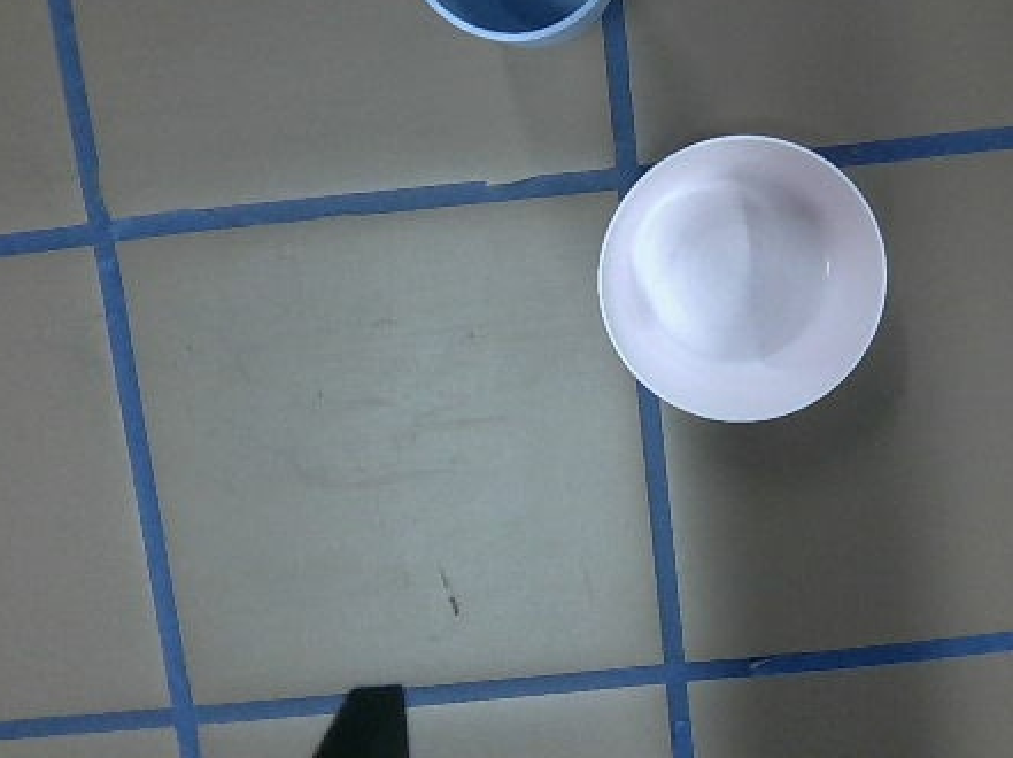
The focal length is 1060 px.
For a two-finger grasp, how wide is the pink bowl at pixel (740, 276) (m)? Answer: 0.123 m
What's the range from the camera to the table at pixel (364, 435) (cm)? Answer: 49.8 cm
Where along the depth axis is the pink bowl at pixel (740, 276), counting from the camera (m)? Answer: 0.484 m
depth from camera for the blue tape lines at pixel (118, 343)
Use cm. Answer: 49.2 cm
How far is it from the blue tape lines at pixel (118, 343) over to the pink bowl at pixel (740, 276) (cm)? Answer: 29.0 cm
